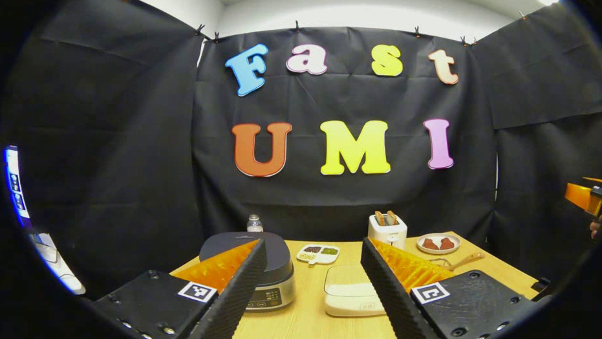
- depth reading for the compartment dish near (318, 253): 76 cm
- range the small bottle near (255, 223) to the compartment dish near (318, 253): 28 cm
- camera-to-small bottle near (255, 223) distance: 74 cm
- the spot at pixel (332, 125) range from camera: 99 cm
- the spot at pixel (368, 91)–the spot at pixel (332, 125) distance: 29 cm
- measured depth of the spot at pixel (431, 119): 91 cm
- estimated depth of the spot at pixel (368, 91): 97 cm
